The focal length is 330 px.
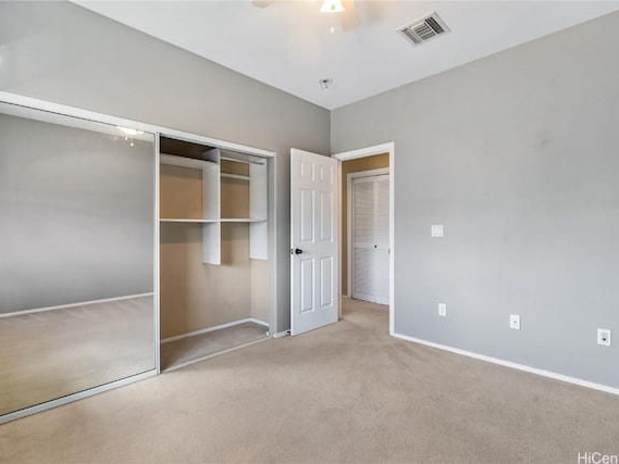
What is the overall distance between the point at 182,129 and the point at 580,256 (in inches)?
134

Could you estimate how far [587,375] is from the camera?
2.42m

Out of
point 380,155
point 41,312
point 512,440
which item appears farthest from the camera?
point 380,155

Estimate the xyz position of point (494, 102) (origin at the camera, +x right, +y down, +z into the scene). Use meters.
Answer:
(1.66, -1.16, 2.88)

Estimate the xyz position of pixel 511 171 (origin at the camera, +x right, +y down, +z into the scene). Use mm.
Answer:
(1753, -528, 2770)

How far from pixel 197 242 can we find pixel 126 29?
203 cm

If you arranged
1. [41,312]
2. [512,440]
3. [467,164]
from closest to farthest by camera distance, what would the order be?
[512,440]
[41,312]
[467,164]

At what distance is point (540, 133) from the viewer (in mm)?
2621

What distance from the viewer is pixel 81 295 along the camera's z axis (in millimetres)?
2479

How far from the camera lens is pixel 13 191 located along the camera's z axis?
2179mm

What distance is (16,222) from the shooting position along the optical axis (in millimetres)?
2196

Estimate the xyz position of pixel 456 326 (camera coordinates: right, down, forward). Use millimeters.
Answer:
(1430, 919, 3127)

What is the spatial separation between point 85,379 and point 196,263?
1487 millimetres

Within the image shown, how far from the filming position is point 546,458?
168 cm

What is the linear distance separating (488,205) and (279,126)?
232cm

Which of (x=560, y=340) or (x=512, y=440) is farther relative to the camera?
(x=560, y=340)

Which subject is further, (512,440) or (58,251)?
(58,251)

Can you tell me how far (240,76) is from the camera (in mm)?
3318

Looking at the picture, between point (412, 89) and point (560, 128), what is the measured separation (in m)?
1.45

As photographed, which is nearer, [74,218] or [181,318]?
[74,218]

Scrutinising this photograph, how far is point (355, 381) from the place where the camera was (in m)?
2.54

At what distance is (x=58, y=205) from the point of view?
236cm

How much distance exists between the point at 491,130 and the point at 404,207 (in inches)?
42.3
